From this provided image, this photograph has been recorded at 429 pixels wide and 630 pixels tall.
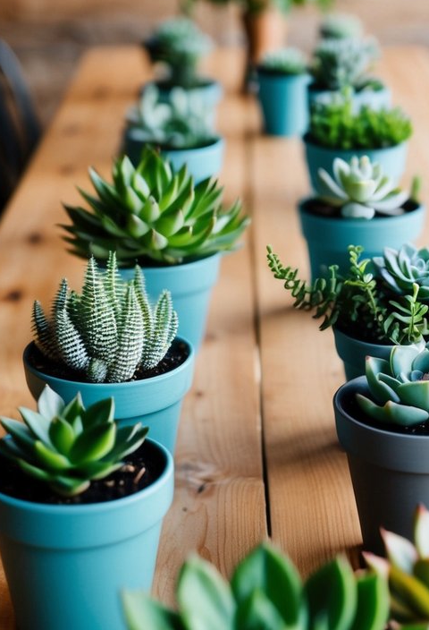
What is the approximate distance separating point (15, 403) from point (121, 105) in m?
1.61

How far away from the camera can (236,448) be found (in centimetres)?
120

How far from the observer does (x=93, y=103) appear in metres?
2.83

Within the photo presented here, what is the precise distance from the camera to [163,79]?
2.41 metres

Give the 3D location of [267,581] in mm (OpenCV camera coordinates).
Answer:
(31, 156, 680)

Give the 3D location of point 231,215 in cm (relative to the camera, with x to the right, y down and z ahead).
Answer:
(2, -11, 131)

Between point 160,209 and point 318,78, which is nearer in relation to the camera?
point 160,209

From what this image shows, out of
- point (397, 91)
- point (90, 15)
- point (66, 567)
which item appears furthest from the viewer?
point (90, 15)

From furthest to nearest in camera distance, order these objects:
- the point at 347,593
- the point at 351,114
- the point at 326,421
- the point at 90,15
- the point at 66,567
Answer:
the point at 90,15 > the point at 351,114 > the point at 326,421 > the point at 66,567 > the point at 347,593

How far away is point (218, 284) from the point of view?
167cm

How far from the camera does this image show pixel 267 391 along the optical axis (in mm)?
1324

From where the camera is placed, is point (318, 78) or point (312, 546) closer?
point (312, 546)

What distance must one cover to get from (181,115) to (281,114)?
1.80ft

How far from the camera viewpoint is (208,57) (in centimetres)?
330

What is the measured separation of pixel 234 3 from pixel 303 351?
1.61 meters

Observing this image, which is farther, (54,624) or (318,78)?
(318,78)

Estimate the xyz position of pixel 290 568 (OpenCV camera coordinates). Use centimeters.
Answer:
(4, 15, 67)

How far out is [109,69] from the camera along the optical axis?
10.6 ft

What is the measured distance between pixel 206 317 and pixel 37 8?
281 cm

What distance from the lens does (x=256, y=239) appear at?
1.83 m

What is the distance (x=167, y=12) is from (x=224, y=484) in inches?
125

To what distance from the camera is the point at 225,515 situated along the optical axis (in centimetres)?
107

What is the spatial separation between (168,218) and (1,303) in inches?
17.3
